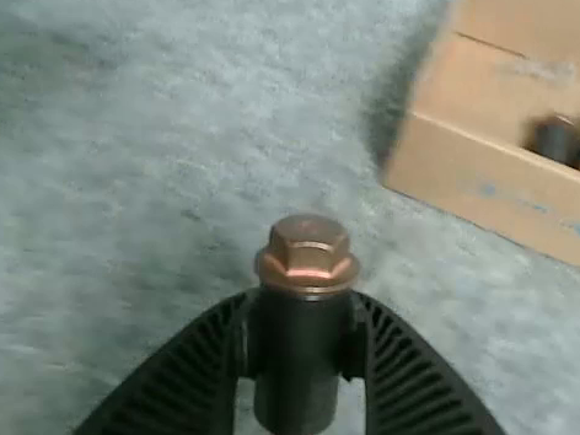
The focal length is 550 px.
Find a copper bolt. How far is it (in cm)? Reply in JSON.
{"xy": [306, 253], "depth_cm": 10.7}
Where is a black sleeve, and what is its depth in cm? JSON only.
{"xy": [294, 359], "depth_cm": 11.3}
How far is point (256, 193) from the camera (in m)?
0.26
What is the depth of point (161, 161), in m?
0.26
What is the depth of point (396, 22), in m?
0.37
